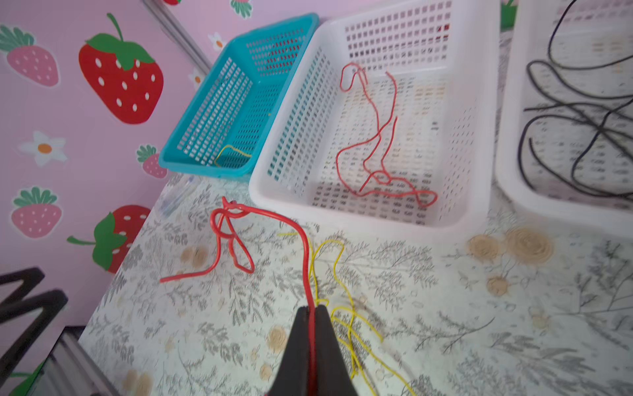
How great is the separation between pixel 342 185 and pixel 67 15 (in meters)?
0.650

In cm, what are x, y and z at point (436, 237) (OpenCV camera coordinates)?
(10.3, 3.5, 18.5)

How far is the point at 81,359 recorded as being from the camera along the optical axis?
0.441 meters

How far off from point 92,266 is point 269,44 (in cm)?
65.0

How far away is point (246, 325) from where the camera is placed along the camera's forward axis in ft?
1.090

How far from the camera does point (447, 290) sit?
0.825ft

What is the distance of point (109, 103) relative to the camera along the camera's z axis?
526mm

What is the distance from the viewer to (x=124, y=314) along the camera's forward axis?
1.472 ft

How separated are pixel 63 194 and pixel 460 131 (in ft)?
2.449

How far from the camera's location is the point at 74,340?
1.586ft

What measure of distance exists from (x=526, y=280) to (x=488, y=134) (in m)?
0.151

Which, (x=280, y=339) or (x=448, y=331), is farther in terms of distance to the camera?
(x=280, y=339)

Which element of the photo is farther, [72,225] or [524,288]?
[72,225]

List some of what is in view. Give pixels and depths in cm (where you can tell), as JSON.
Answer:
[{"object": "red cable", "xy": [307, 253]}, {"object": "table", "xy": [445, 309], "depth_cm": 24.6}]

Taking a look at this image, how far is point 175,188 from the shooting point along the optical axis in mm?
540

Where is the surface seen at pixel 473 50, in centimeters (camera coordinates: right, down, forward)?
(20.5, -16.8, 28.1)

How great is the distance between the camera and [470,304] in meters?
0.239

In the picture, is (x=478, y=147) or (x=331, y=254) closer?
(x=478, y=147)
